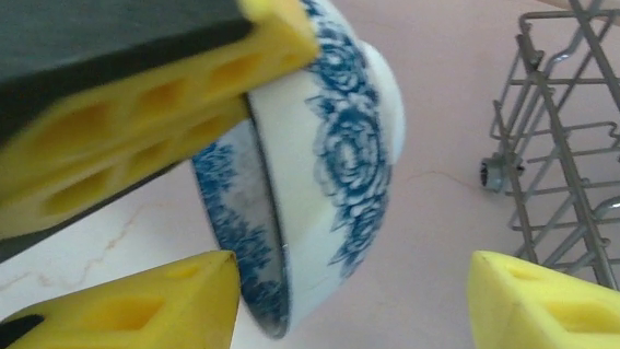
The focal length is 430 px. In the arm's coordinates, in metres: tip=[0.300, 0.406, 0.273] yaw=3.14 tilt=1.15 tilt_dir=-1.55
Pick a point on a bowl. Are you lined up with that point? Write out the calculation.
Bowl: at (329, 175)
Spot straight below the gripper: below the picture
Offset right in the picture ≈ -0.004 m
Offset up in the picture ≈ 0.017 m
Picture right, in the arm's axes = (cos(yaw), sin(yaw)) = (cos(3.14), sin(3.14)) = (-1.000, 0.002)
Picture up, in the arm's axes = (-sin(yaw), cos(yaw)) = (-0.002, -1.000)
Move = offset right × picture right + offset up × picture up = -0.004 × (-1.000, 0.002) + 0.017 × (-0.002, -1.000) = (0.004, -0.017) m
Target = tip + move = (0.300, 0.406) + (0.004, -0.017) = (0.304, 0.389) m
Distance to move = √(0.004² + (-0.017)²) = 0.017 m
Lined up (within 0.02 m)? 0.017 < 0.02, so yes
